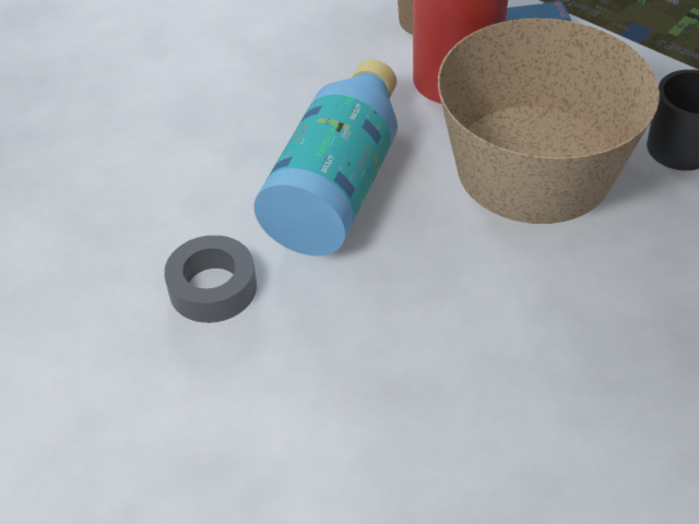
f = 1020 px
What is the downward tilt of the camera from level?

49°.

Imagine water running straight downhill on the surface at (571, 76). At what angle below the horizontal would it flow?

77°.

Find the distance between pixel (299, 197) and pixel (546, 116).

208 millimetres.

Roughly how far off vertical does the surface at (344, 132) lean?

70°.

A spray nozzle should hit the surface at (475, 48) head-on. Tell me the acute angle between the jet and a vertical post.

78°.

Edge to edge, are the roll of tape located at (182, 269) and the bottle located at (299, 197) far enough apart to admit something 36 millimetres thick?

No.

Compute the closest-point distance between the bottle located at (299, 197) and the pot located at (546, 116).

33 millimetres.

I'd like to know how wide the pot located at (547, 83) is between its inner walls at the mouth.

135 millimetres.

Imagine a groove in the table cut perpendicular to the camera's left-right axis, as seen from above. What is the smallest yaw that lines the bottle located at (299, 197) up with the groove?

22°.

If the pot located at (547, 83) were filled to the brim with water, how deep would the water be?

64 millimetres.

